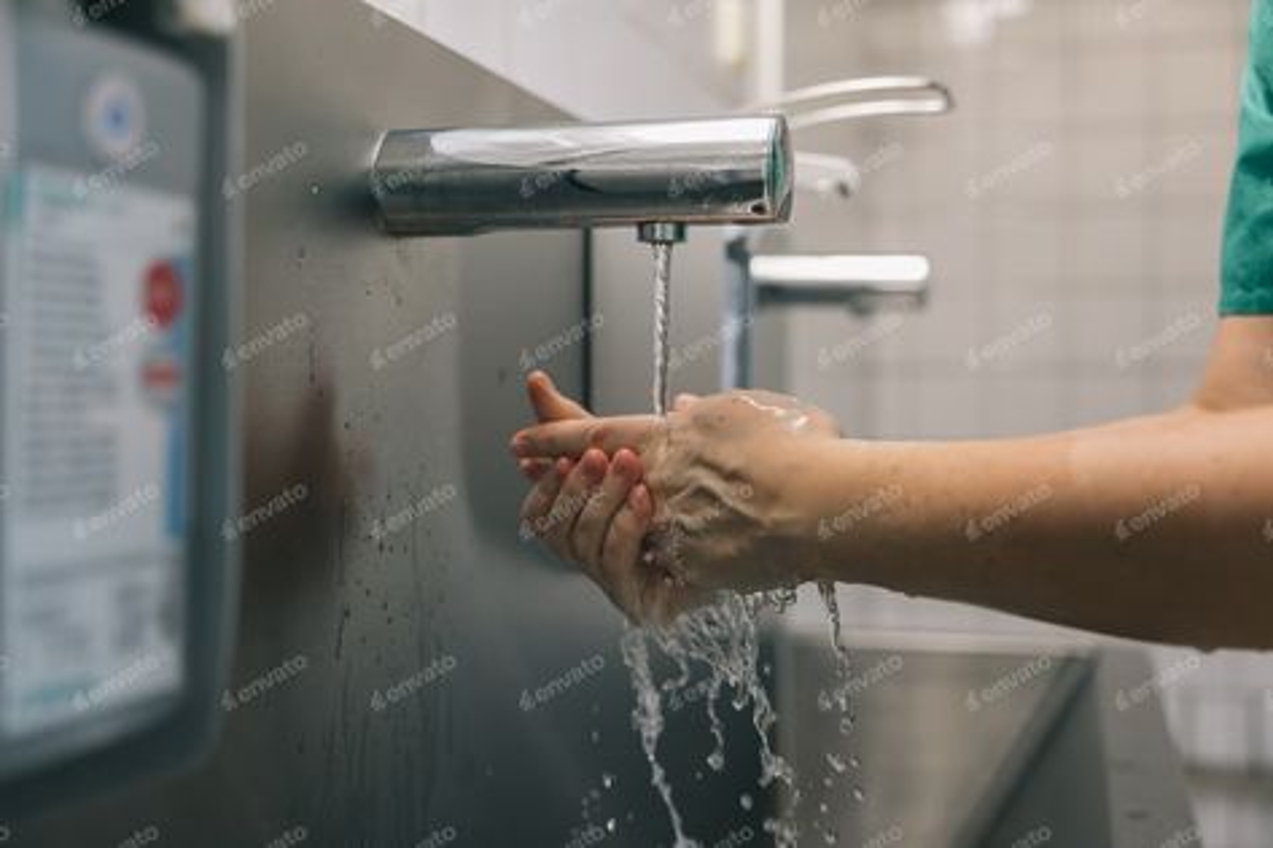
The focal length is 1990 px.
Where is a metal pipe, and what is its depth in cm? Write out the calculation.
Pixel: (582, 176)
Endpoints: (372, 181), (792, 170)
Span in pixels = sqrt((792 - 372)^2 + (181 - 170)^2) = 420 px
Actual span ≈ 20.7 cm
Depth = focal length * actual span / span in pixels = 1990 * 20.7 / 420 = 98.1 cm
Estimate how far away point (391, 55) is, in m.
1.046
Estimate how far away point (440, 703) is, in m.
1.092
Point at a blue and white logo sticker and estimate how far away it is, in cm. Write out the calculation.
Pixel: (114, 117)
Endpoints: (114, 76), (114, 157)
Span in pixels = 157 - 76 = 81 px
Actual span ≈ 3.4 cm
Depth = focal length * actual span / span in pixels = 1990 * 3.4 / 81 = 83.5 cm
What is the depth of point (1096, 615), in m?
1.033
